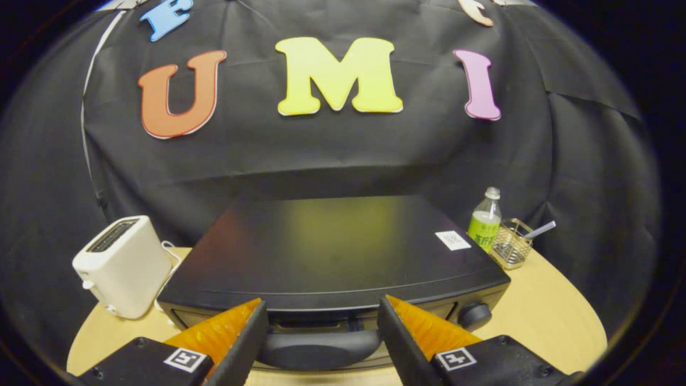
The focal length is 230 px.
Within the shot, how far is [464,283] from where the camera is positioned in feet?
0.524

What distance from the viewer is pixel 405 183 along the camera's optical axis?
2.095ft

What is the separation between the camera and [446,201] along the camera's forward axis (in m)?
0.676

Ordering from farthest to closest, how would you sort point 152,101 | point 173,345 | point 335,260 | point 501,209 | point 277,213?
1. point 501,209
2. point 152,101
3. point 277,213
4. point 335,260
5. point 173,345

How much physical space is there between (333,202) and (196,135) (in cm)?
47.1

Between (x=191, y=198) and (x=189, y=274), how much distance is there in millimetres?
480

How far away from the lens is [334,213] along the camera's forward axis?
0.944ft

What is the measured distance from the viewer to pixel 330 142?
58.3 cm

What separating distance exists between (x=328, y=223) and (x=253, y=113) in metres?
0.448

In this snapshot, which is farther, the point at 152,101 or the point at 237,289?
the point at 152,101

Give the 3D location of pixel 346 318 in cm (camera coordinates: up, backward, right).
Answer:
(-10.5, -14.3, 0.4)

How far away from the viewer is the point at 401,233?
0.241 meters

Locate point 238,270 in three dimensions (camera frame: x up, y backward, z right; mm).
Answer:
(-77, -175, -92)

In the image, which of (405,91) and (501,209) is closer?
(405,91)

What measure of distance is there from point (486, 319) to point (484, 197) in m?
0.657

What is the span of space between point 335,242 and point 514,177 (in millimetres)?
822

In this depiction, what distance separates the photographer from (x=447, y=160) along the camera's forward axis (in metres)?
0.642

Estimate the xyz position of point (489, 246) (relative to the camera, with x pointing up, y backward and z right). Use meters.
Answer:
(-0.112, -0.372, 0.293)

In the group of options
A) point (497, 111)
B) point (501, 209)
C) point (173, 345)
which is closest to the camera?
point (173, 345)

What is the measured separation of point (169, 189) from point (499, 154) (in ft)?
3.496

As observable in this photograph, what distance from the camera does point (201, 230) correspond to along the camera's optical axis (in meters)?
0.564

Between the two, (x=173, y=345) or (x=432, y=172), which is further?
(x=432, y=172)

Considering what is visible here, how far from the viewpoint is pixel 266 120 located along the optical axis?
0.545 m
